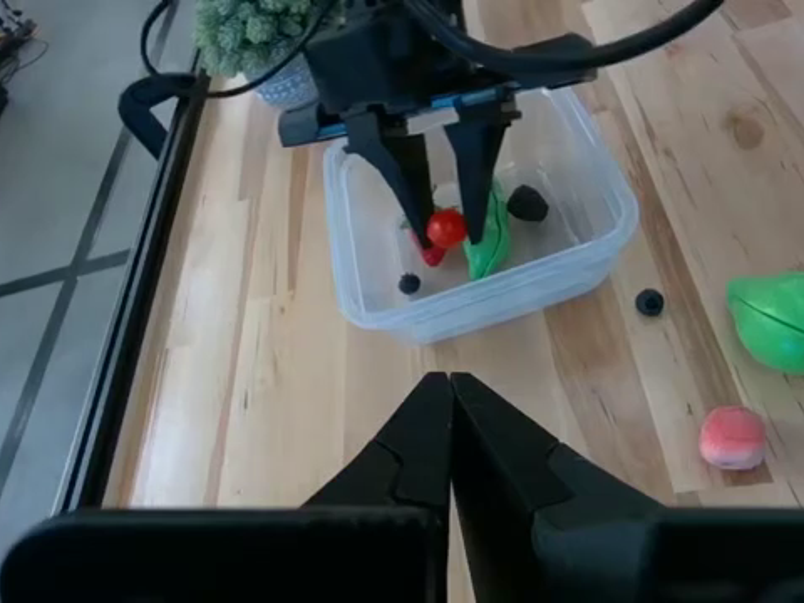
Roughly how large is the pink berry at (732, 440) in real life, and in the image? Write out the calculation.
Physical span ≈ 2.9 cm
Opposite edges: (732, 406), (732, 469)
Apparent span = 469 − 406 = 63 px
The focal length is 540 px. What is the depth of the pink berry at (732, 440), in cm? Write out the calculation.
Depth = focal length × physical span / apparent span = 540 × 2.9 / 63 = 24.9 cm
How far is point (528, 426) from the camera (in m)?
0.08
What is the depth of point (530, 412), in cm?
30.2
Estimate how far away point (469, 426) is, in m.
0.08
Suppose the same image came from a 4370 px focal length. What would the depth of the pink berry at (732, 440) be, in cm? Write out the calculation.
Depth = focal length × physical span / apparent span = 4370 × 2.9 / 63 = 201.2 cm
